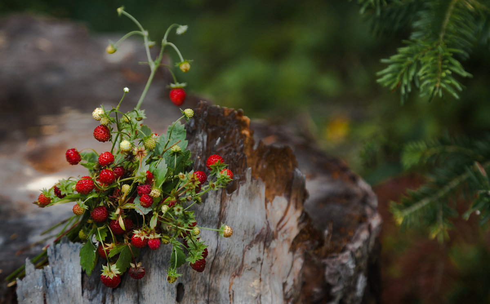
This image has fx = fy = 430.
the bouquet of wild strawberries, width
Use cm. Return JSON.
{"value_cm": 12.0}
The bouquet of wild strawberries, length end to end in cm? Return JSON.
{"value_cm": 17.6}
Let me know the depth of the serrated green leaf at x=87, y=257. Use cm. Return JSON.
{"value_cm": 28.2}
From the camera, how far is the bouquet of wild strawberries in cm? Return JSON.
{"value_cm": 26.9}
How long is the serrated green leaf at x=87, y=257 physically in cm? Return JSON.
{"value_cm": 2.5}
